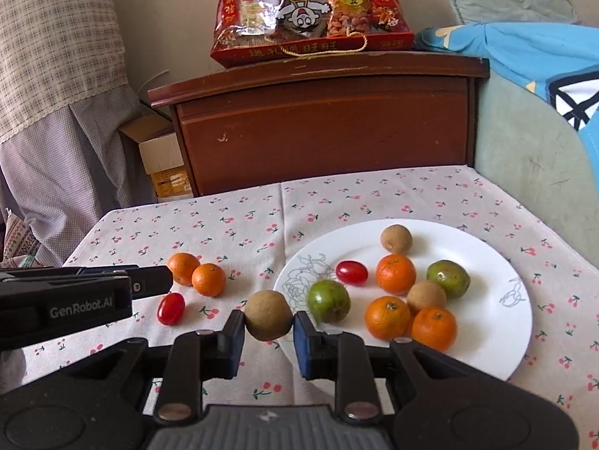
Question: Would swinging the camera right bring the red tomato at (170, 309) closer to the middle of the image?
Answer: no

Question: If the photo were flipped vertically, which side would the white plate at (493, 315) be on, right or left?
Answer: right

